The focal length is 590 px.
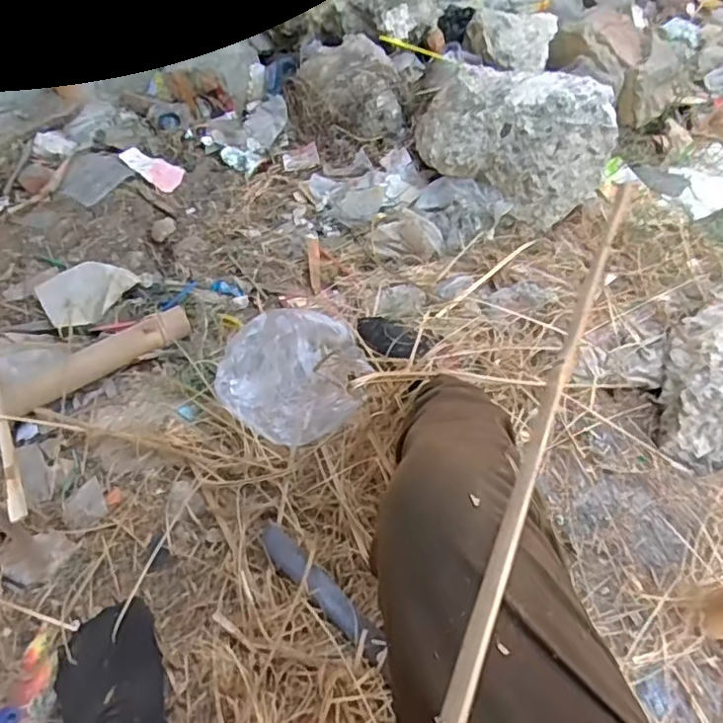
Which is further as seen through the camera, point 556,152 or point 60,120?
point 60,120

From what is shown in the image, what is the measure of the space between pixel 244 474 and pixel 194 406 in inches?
5.17

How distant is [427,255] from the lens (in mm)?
1037

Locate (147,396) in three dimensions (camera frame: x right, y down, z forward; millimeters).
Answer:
(-304, 50, 838)

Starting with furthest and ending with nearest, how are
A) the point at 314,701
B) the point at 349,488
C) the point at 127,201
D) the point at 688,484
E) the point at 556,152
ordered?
the point at 127,201
the point at 556,152
the point at 688,484
the point at 349,488
the point at 314,701

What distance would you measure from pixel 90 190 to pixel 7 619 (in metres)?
0.76

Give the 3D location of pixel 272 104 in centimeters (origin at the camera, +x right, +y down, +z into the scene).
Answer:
(-18.8, -54.1, 124.1)

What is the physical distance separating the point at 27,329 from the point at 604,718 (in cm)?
91.8

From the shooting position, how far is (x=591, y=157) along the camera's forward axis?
0.98 metres

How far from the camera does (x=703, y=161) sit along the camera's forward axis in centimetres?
117.0

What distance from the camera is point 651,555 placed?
0.74 meters

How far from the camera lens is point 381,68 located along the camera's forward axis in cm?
117.3

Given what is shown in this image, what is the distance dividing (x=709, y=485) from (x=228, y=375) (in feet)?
2.18

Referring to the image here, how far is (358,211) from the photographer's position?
1.08 m

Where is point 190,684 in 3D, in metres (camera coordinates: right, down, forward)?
(-0.184, 0.346, 0.632)

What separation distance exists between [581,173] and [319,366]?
1.922 feet

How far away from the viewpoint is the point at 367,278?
3.226 ft

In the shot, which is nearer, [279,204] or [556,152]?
[556,152]

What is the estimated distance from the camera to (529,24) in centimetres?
121.4

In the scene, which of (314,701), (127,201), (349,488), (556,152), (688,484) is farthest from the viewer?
(127,201)

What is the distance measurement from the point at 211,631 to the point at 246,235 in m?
0.66

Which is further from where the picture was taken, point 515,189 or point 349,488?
point 515,189

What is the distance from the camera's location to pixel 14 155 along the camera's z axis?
1.13 meters
